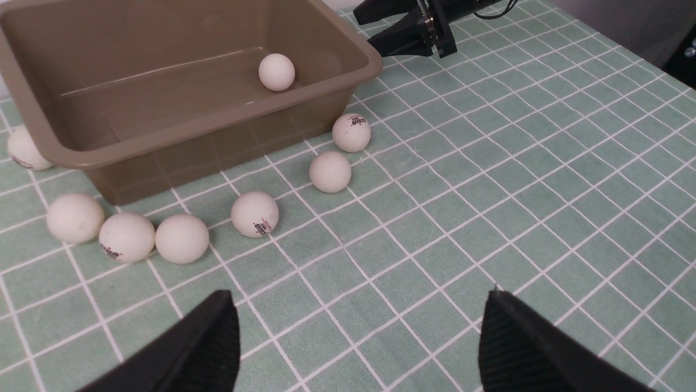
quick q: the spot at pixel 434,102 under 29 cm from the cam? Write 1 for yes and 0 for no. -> 0
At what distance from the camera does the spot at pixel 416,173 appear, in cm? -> 52.1 cm
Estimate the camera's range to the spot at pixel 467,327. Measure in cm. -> 40.7 cm
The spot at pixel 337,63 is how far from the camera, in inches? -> 20.5 in
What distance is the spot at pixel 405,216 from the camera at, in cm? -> 47.7 cm
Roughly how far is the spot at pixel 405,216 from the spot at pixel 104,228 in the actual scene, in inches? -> 10.3 in
